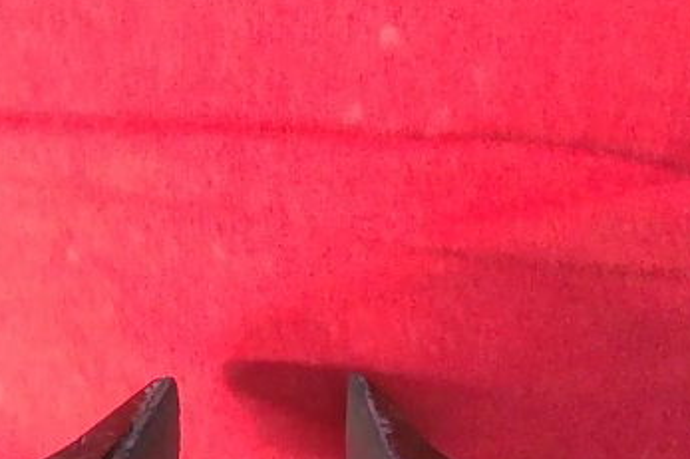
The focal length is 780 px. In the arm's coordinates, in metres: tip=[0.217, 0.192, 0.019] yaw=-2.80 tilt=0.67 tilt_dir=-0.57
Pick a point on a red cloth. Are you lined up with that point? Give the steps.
Red cloth: pixel (273, 70)
Where the gripper would land if lowered vertically: (280, 383)
Offset right in the image ~ -0.004 m
Offset up in the image ~ 0.060 m
Image right, in the arm's axes = (cos(yaw), sin(yaw)) = (cos(-2.80), sin(-2.80)) = (-0.942, -0.335)
Image up, in the arm's axes = (-sin(yaw), cos(yaw)) = (0.335, -0.942)
Move = offset right * image right + offset up * image up = -0.004 * (-0.942, -0.335) + 0.060 * (0.335, -0.942) = (0.024, -0.055) m
Target = tip + move = (0.217, 0.192) + (0.024, -0.055) = (0.241, 0.137) m
Distance to move = sqrt(0.024**2 + (-0.055)**2) = 0.060 m
Lined up (within 0.02 m)? 0.060 >= 0.02, so no
